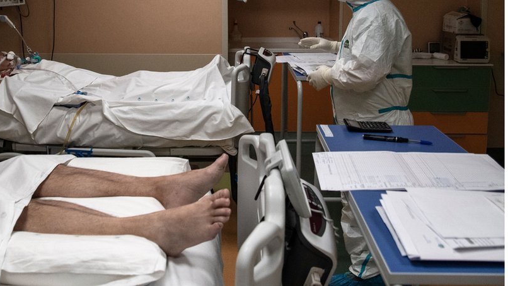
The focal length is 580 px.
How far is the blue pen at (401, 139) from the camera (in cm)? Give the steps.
Edges: (362, 136), (432, 142)
Physical size across the view ≈ 23.3 cm
Size in the image = sqrt((432 - 362)^2 + (142 - 136)^2) = 70 px
Depth = focal length * physical size / size in the image = 580 * 23.3 / 70 = 193.1 cm
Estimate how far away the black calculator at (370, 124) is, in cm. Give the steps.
Edges: (344, 124), (391, 128)
Physical size across the view ≈ 17.0 cm
Size in the image = sqrt((391 - 344)^2 + (128 - 124)^2) = 47 px
Depth = focal length * physical size / size in the image = 580 * 17.0 / 47 = 209.8 cm
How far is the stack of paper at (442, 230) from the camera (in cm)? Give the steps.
Edges: (384, 222), (504, 224)
Physical size across the view ≈ 25.0 cm
Size in the image = sqrt((504 - 384)^2 + (224 - 222)^2) = 120 px
Depth = focal length * physical size / size in the image = 580 * 25.0 / 120 = 120.8 cm
